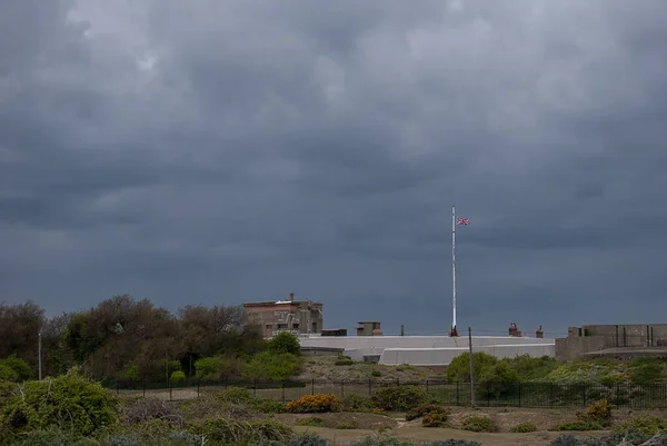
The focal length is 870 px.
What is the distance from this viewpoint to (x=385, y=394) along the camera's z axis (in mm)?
48656

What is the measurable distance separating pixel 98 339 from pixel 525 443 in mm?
54102

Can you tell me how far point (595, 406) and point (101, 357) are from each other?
1886 inches

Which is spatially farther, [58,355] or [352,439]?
[58,355]

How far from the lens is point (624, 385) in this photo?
49.2 m

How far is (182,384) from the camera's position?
62.1 m

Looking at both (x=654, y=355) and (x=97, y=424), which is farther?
(x=654, y=355)

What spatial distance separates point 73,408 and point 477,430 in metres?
21.0

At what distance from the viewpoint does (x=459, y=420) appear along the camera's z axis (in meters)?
39.8

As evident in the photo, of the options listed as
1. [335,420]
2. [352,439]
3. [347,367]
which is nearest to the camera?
[352,439]

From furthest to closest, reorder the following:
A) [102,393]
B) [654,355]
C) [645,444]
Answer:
[654,355] > [102,393] > [645,444]

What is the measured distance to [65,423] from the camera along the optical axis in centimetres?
2072

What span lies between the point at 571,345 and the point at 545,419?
29.2 m

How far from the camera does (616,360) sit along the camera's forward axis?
200ft

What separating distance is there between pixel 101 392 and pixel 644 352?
4817 centimetres

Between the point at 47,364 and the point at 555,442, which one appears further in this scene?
the point at 47,364

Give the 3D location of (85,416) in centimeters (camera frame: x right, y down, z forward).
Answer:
(-605, 471, 2112)

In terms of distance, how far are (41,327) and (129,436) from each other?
63414mm

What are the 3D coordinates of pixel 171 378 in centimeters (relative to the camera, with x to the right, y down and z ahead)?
(-1248, 1201, 6700)

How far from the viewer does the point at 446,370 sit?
7181cm

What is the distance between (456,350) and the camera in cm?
7538

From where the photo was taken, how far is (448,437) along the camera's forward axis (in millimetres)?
34156

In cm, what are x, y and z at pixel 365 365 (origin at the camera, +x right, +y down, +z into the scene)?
(265, 1190, 7262)
